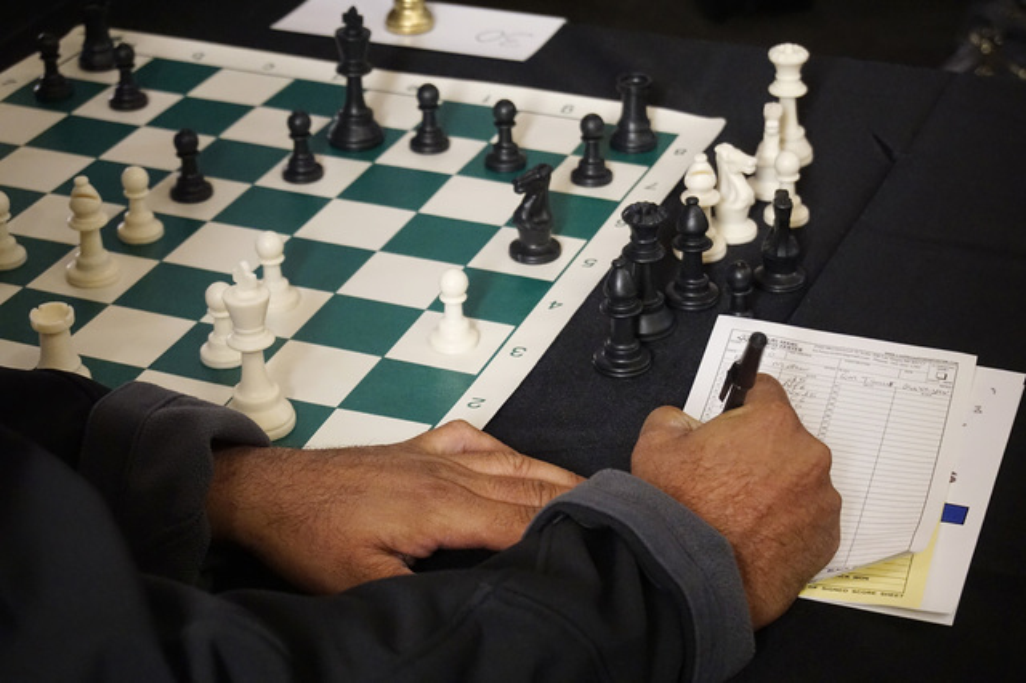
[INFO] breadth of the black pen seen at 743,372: 13 mm
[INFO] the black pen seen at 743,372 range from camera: 1044 mm
